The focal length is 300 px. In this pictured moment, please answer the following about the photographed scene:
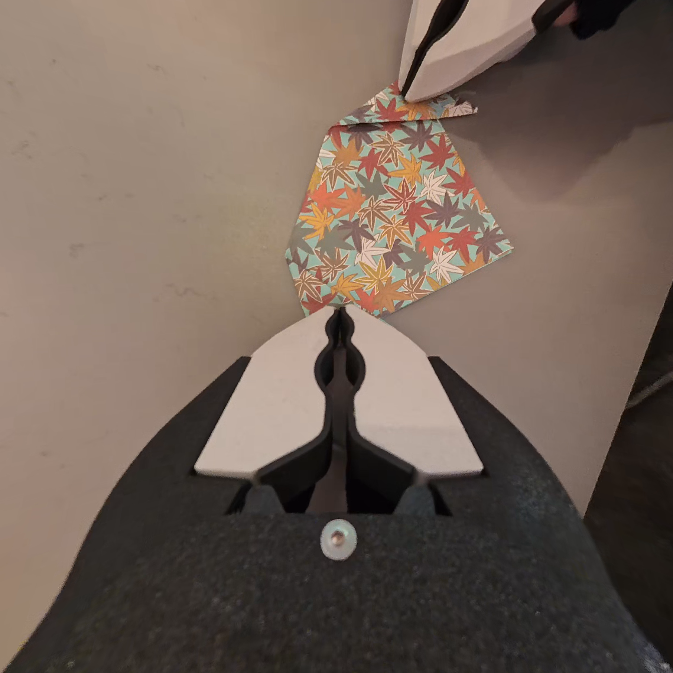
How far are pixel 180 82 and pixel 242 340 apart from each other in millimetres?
135

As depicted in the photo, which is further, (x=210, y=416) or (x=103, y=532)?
(x=210, y=416)

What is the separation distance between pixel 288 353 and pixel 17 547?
15.7 cm

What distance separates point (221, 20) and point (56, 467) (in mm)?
234

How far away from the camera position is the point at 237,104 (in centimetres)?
15.2

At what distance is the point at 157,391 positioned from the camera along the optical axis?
14.3 cm

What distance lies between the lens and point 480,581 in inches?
1.76

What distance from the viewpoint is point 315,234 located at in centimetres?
14.9

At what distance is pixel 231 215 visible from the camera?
14.9cm

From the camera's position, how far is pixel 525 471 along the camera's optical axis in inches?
2.47

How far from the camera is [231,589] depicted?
45 mm

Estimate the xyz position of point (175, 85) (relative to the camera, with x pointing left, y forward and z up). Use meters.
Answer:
(0.081, 0.152, 0.128)

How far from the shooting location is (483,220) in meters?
0.15

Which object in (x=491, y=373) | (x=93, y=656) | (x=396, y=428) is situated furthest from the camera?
(x=491, y=373)

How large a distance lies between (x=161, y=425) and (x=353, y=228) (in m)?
0.13

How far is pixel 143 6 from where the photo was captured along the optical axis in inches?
6.04

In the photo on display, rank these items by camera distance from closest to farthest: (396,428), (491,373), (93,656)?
(93,656), (396,428), (491,373)

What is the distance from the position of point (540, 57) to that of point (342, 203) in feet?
0.45

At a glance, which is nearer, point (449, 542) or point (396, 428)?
point (449, 542)

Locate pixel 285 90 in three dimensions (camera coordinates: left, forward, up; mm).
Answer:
(26, 153, 127)

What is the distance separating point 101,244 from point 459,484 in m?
0.18

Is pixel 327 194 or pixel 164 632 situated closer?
pixel 164 632

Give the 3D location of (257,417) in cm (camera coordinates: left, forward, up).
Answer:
(1.9, 7.6, -2.0)
